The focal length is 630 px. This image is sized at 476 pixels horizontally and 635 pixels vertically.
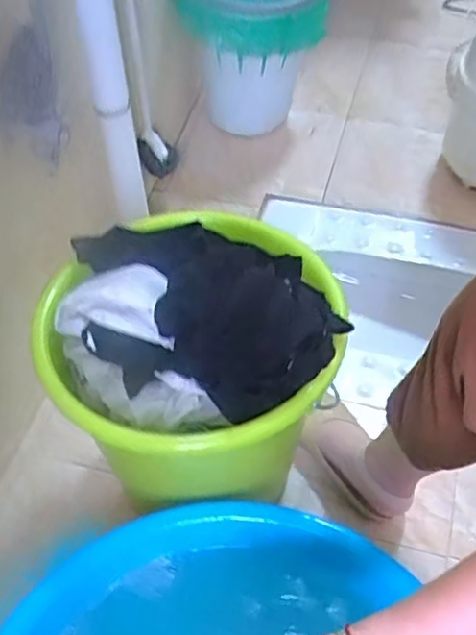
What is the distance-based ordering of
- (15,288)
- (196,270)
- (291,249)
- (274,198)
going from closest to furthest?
(196,270)
(291,249)
(15,288)
(274,198)

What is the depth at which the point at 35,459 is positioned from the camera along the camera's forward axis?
877 millimetres

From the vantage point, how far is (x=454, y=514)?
2.674ft

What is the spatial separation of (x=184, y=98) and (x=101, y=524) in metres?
0.81

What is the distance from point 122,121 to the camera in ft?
2.99

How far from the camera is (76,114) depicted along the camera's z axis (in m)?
0.85

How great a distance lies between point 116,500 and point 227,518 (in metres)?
0.21

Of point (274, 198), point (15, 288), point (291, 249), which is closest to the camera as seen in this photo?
point (291, 249)

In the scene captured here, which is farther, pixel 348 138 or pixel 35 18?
pixel 348 138

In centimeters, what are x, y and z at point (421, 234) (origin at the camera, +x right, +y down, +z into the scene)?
(32.9, -14.0, 116.9)

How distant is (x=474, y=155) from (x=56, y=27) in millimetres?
733

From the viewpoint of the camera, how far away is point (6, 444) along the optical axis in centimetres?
87.3

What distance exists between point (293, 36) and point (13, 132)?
0.57 metres

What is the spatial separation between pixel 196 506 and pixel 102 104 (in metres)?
0.54

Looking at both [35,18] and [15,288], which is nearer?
[35,18]

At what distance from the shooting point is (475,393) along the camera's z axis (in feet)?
1.49

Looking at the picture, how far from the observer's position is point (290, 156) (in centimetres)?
126.3

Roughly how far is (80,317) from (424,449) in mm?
367

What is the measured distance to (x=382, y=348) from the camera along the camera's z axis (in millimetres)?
1220

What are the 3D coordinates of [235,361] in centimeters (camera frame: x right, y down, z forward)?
(-0.2, 4.1, 55.4)

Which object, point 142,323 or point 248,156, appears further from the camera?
point 248,156

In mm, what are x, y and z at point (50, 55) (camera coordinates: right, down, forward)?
(-209, -283, 760)

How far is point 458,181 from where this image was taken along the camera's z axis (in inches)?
47.78
